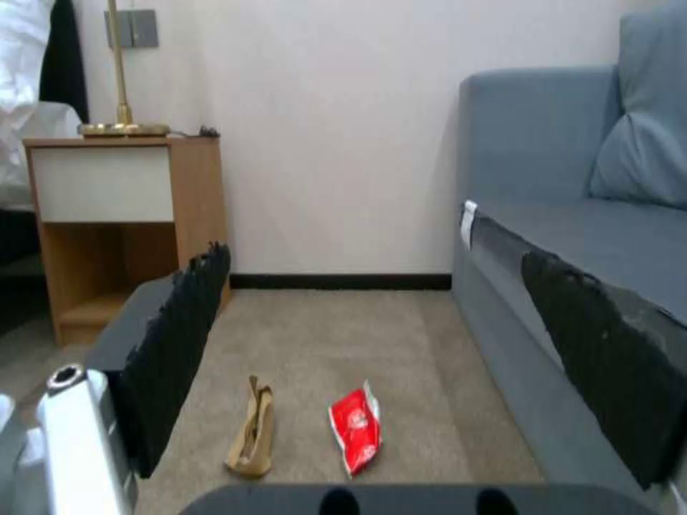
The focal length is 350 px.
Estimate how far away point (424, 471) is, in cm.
62.1
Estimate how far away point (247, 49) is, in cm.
119.3
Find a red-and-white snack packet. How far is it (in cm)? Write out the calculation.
Position in the image: (354, 415)
Opposite edges: (348, 394), (369, 460)
Apparent size = √((369 − 348)² + (460 − 394)²) = 69 px
True size ≈ 13.5 cm
Distance from the camera = focal length × true size ÷ apparent size = 350 × 13.5 ÷ 69 = 68.5 cm
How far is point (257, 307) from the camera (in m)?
1.19
